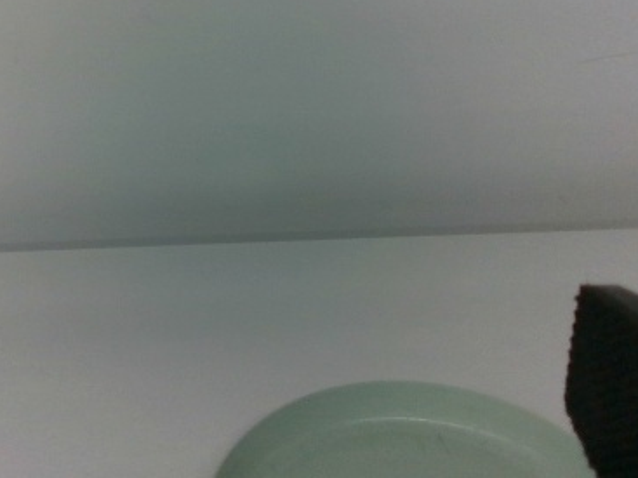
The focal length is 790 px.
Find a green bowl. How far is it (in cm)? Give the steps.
Pixel: (369, 428)
Edges: (251, 430), (560, 430)
Span in the image = 560 - 251 = 309 px
Real span ~ 15.6 cm
Distance = focal length * real span / span in the image = 790 * 15.6 / 309 = 39.9 cm
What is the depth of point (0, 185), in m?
0.667
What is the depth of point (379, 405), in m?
0.427
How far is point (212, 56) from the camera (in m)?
0.629
